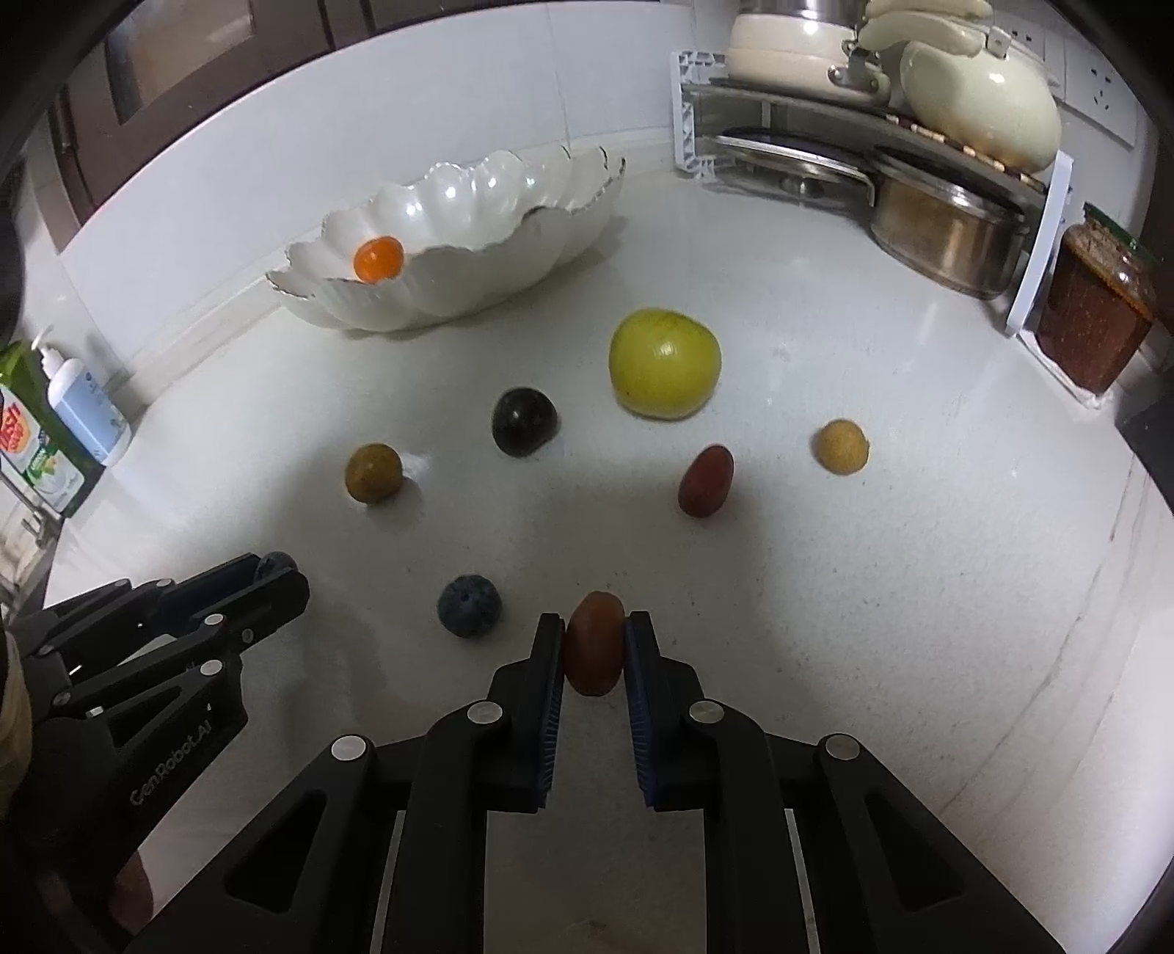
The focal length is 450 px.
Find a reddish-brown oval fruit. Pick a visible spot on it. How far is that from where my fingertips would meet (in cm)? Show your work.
Where the fingertips would meet: at (597, 629), depth ≈ 12.9 cm
Reddish-brown oval fruit: at (593, 643), depth ≈ 11.2 cm
Ahead = object depth - fingertip depth = 11.2 - 12.9 = -1.7 cm
Right of the fingertips ≈ -0.1 cm
Down from the fingertips ≈ -0.1 cm
Straight-line distance = sqrt(ahead^2 + right^2 + down^2) = sqrt((-1.7)^2 + (-0.1)^2 + (-0.1)^2) = 1.7 cm
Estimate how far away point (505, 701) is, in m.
0.087
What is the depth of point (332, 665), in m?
0.151
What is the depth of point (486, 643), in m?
0.152
